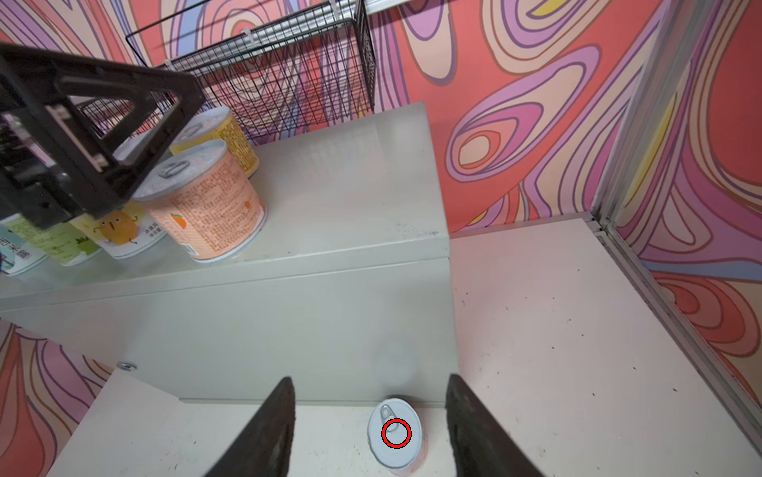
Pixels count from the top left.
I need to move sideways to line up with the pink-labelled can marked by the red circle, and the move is 4.4 cm right.
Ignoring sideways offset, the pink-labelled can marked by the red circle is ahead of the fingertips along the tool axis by 14.5 cm.
